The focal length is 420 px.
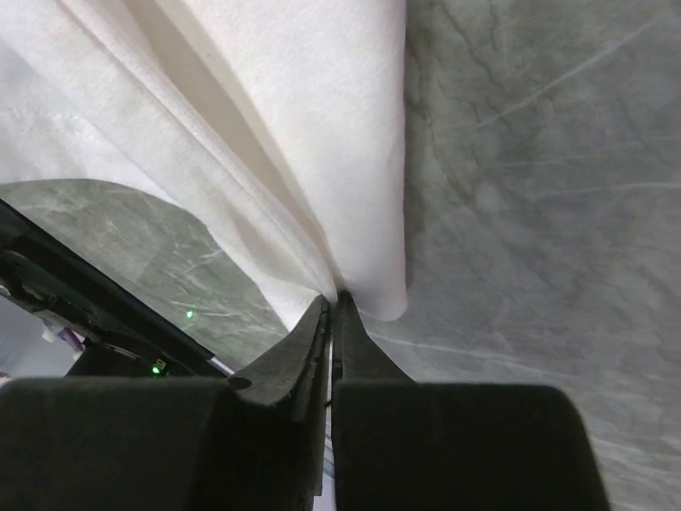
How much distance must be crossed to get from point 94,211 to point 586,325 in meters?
0.18

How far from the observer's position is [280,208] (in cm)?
11.9

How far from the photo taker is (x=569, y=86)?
7.9 cm

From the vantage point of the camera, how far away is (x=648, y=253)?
0.337 ft

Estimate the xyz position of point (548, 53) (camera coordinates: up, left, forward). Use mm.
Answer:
(37, -36, 76)

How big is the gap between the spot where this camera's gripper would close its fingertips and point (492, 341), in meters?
0.06

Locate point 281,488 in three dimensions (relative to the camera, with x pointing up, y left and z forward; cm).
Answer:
(-3.3, 1.0, 5.9)

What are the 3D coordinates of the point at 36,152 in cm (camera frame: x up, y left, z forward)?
(3.4, 10.6, 14.1)

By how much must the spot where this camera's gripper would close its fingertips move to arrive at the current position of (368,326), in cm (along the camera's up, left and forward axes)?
(-1.1, -1.3, 2.3)

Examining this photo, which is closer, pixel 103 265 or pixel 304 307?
pixel 304 307

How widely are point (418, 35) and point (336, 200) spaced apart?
46 millimetres

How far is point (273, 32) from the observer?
0.08 metres

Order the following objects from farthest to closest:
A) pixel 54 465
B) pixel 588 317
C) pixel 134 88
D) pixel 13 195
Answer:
pixel 13 195, pixel 588 317, pixel 134 88, pixel 54 465

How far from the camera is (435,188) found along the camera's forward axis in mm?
107

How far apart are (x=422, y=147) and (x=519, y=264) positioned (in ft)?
0.15

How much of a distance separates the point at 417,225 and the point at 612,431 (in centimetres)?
14.2

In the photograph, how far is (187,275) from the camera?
0.18m

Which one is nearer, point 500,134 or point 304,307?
point 500,134

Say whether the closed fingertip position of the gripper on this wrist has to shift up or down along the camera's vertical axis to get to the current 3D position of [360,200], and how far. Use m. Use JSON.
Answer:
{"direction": "up", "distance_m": 0.032}

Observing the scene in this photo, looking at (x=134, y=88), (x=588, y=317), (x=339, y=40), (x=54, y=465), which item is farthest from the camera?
(x=588, y=317)

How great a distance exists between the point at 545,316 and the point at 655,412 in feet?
0.23

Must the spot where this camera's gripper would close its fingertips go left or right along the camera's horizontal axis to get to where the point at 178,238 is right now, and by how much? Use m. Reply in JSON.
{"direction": "left", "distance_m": 0.062}

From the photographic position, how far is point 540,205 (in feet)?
0.33

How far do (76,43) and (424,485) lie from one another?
11.5cm

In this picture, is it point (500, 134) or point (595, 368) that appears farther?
point (595, 368)

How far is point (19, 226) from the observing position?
196 mm

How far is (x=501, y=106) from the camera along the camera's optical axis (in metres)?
0.09
